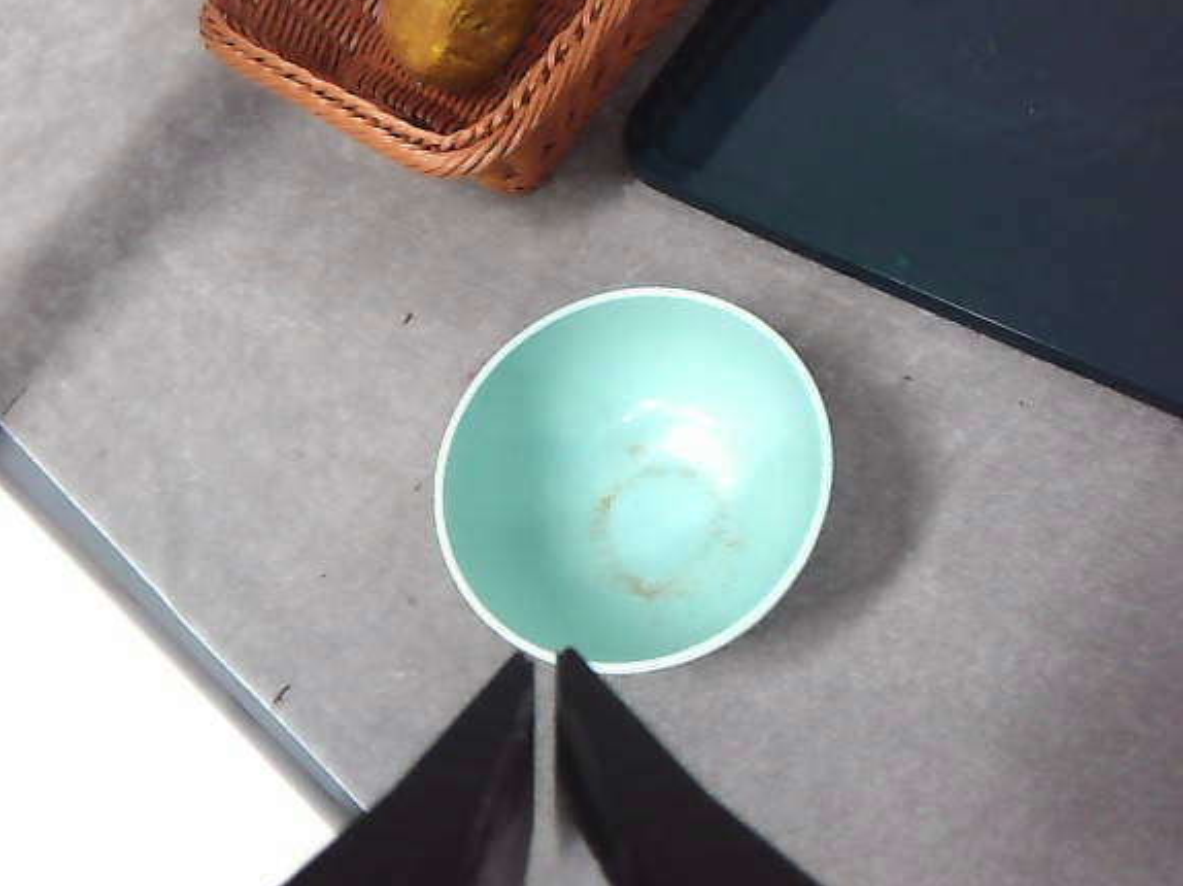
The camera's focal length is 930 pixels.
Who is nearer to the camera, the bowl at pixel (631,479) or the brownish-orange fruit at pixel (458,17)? The bowl
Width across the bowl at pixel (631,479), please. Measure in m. 0.118 m
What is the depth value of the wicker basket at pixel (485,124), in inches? 12.9 in
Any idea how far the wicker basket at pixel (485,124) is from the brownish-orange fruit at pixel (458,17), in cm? 8.0 cm
